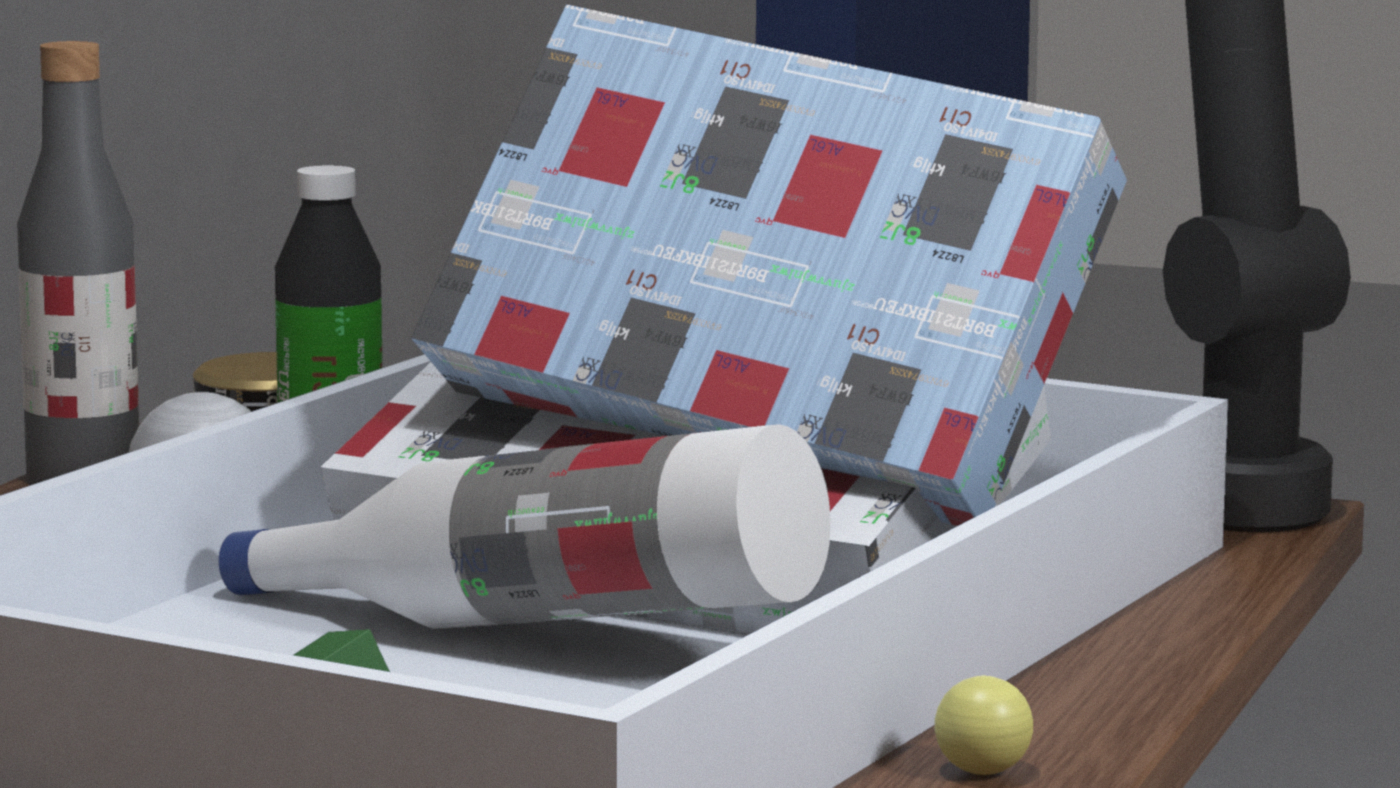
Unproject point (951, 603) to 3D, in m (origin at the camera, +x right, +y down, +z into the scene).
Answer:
(0.106, 0.088, 1.599)

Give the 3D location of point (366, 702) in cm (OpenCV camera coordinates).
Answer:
(-12.4, 11.4, 140.5)

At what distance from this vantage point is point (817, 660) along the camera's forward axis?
1492 mm

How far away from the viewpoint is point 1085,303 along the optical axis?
19.990 ft

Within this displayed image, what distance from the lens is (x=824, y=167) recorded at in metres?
1.759

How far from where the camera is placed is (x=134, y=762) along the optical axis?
1.465m

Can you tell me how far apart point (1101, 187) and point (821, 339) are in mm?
150

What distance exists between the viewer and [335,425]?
73.85 inches

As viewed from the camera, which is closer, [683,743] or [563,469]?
[683,743]

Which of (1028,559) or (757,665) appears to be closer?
(757,665)

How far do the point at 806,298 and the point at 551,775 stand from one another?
41.5 cm

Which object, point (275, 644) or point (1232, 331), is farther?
point (1232, 331)

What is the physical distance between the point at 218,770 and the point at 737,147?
46.8 cm

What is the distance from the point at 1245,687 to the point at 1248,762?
6.969 ft

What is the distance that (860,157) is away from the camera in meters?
1.755

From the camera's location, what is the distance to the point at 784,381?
171.5 cm

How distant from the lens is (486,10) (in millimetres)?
5465
